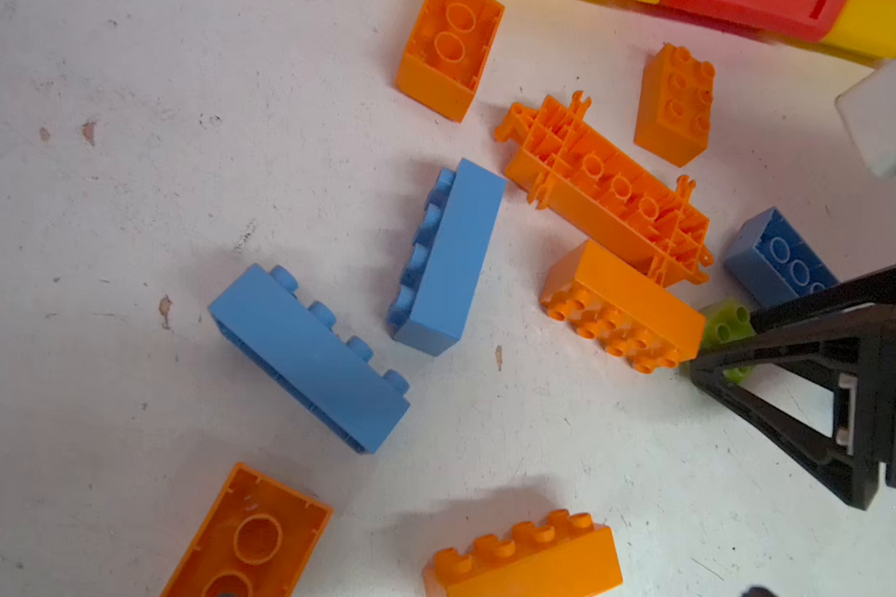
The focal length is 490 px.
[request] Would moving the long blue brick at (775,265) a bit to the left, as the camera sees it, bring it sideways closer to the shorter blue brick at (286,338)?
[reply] Yes.
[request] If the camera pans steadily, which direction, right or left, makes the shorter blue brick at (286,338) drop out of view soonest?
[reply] Right.
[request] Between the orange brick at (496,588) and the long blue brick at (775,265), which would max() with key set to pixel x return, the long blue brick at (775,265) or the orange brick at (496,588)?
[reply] The long blue brick.
